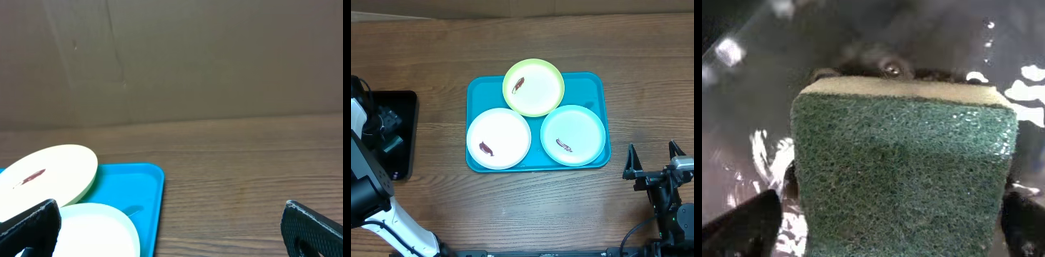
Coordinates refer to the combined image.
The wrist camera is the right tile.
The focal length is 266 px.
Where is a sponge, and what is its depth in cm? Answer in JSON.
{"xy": [903, 176], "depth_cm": 7.6}
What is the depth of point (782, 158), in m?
0.104
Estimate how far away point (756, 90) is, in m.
0.097
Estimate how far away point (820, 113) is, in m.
0.072
